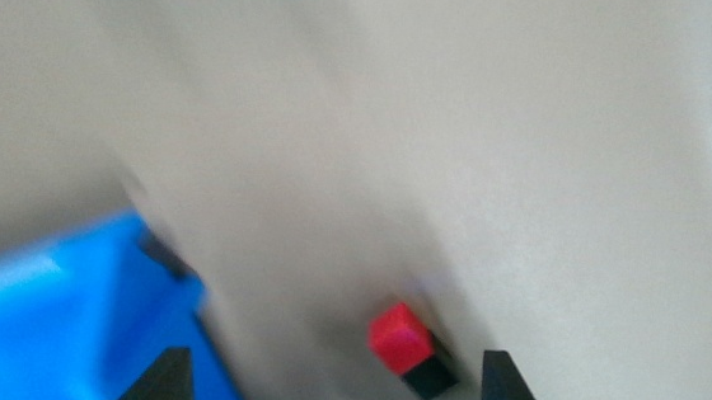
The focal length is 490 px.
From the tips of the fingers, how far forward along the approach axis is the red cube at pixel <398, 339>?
188 millimetres
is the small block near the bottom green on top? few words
No, its top is red.
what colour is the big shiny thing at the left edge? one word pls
Blue
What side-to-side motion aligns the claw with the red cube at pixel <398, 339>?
right by 32 millimetres
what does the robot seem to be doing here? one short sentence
It seems to be reaching for a small block on a pale surface.
